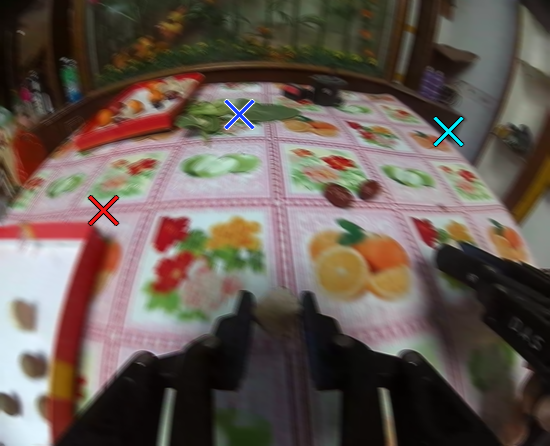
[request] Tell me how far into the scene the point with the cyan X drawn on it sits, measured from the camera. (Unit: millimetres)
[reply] 971mm.
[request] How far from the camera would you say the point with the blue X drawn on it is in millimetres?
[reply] 295mm.
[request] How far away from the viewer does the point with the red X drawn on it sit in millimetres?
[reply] 163mm.
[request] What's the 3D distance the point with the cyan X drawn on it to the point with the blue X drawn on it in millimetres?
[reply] 1320mm.
